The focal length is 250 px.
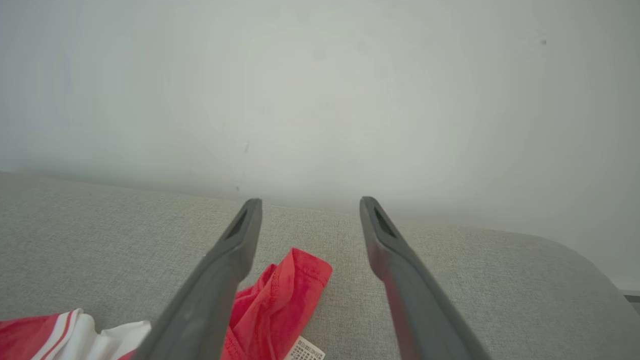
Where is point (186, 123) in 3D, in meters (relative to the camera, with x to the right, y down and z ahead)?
(-0.213, -0.091, 0.401)

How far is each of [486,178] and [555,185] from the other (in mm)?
110

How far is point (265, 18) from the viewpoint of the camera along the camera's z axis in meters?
0.31

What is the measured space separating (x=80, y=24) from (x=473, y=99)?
0.54 meters

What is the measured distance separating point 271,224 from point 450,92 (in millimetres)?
283

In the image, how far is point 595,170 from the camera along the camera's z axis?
0.36 m

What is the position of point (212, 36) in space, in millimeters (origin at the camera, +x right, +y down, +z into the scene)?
(-137, -183, 325)

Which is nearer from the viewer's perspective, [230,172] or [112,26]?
[112,26]

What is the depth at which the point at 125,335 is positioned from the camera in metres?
0.17

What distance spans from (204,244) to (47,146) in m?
0.48

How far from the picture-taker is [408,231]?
27.7 centimetres

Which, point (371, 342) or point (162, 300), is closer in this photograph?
point (371, 342)

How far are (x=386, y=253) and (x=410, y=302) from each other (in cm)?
1.9

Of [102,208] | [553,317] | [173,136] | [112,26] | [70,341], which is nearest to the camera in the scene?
[70,341]

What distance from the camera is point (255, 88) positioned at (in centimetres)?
35.7

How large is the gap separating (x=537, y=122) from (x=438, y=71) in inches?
6.33

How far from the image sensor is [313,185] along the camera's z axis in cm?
44.4

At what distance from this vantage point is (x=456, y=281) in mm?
220

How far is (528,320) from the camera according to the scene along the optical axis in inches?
7.53

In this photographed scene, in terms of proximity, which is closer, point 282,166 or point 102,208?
point 102,208

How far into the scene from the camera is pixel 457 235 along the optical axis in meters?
0.27

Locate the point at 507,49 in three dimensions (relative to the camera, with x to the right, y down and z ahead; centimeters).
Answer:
(22.1, -15.3, 29.3)

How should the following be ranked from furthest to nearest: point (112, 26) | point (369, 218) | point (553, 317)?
1. point (112, 26)
2. point (553, 317)
3. point (369, 218)
